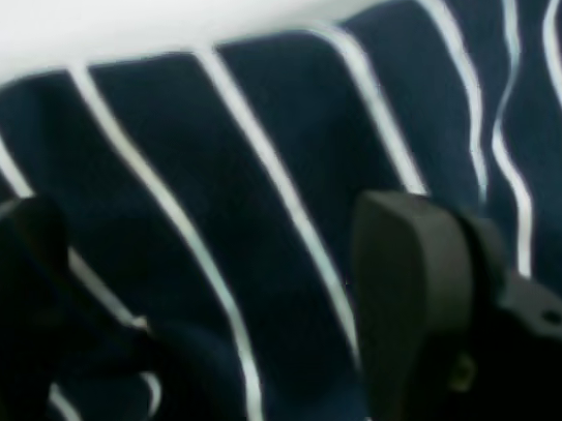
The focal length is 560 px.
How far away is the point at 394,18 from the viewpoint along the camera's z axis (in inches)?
5.48

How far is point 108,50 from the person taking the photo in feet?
0.508

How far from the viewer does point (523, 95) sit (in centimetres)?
15.9

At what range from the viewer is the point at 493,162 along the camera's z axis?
6.01 inches

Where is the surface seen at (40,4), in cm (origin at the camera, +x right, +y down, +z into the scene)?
(-6.5, -5.5, 15.1)

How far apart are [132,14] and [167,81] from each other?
0.048 m

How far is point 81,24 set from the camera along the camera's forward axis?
0.153m

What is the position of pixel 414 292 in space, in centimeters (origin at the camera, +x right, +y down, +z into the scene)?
(1.9, 1.2, 8.3)

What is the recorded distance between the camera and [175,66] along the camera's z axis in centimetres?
12.1

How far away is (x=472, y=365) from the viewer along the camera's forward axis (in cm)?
8.2

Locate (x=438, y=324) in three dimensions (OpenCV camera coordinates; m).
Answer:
(0.021, 0.016, 0.079)

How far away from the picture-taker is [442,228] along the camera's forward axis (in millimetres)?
84

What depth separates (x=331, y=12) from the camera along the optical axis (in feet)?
0.561
